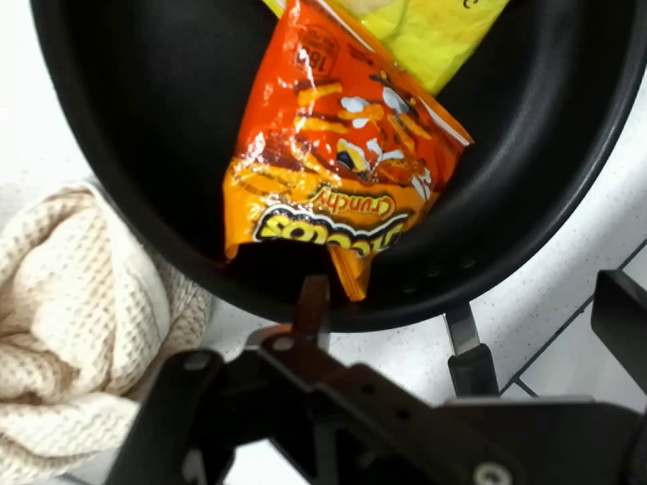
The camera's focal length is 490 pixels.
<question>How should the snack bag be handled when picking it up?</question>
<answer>Grip it gently by an edge so that the bag doesn't burst and the snacks inside aren't crushed.</answer>
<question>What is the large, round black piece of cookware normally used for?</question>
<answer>It is normally used for cooking food on a stove.</answer>
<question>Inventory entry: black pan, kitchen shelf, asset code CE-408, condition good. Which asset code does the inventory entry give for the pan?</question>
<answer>CE-408</answer>
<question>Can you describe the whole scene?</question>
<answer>A black pan sits on a light, speckled surface with an orange bag of Crunchy Cheetos and a yellow package inside it. A crumpled, textured cream cloth lies to the left. Dark gripper parts fill the bottom of the view.</answer>
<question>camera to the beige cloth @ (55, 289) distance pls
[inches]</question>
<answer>7.6 inches</answer>
